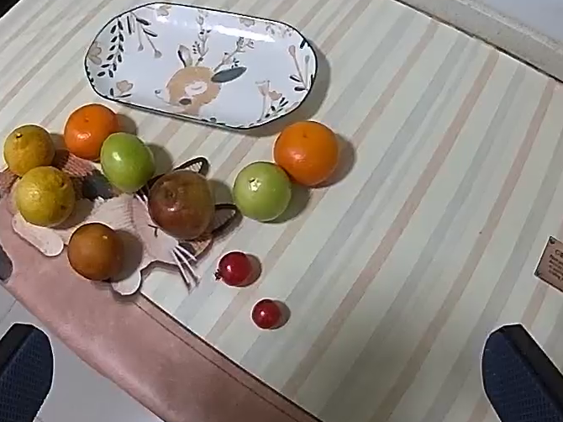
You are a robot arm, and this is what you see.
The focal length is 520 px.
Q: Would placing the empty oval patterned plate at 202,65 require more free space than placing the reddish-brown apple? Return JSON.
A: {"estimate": "yes"}
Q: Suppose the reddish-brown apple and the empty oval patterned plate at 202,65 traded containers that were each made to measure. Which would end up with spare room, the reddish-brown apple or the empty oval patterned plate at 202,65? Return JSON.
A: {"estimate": "the reddish-brown apple"}
